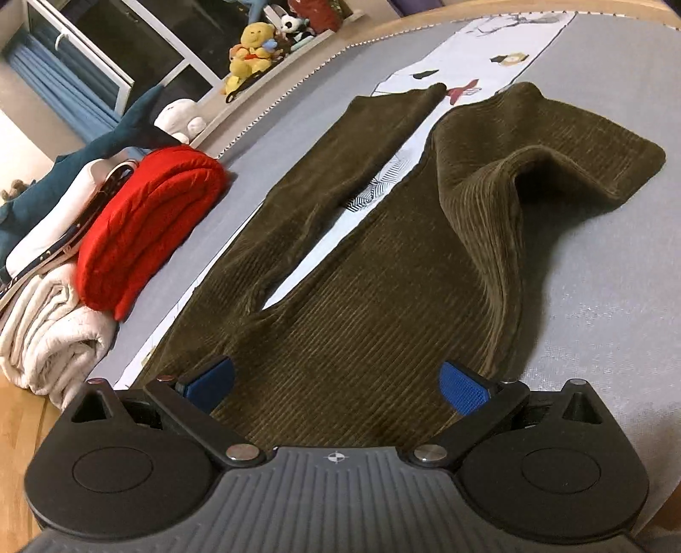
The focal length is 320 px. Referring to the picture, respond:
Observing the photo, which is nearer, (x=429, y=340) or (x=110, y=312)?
(x=429, y=340)

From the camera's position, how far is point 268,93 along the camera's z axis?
4.010 ft

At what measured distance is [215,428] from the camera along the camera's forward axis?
65 millimetres

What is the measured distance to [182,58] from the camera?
158.8 cm

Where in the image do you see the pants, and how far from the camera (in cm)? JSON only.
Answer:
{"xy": [361, 297], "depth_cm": 29.1}

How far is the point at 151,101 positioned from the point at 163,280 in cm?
56.3

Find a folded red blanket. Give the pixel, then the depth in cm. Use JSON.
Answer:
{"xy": [150, 222], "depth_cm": 76.9}

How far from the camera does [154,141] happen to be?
33.72 inches

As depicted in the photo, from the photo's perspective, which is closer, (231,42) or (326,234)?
(326,234)

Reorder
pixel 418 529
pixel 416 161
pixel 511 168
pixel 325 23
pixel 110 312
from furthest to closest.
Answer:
pixel 325 23
pixel 110 312
pixel 416 161
pixel 511 168
pixel 418 529

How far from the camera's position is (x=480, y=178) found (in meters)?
0.18

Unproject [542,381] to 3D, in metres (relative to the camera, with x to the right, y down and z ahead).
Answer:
(0.125, 0.059, 0.159)

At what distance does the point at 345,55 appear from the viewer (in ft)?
3.68

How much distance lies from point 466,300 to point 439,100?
0.37 metres

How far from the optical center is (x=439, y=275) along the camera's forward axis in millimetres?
251

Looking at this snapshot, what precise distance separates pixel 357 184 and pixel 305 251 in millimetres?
111

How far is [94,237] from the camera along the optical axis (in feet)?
2.37

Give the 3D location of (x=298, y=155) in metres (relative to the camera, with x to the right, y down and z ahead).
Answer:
(-0.083, -0.280, 0.648)

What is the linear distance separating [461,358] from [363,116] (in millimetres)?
496
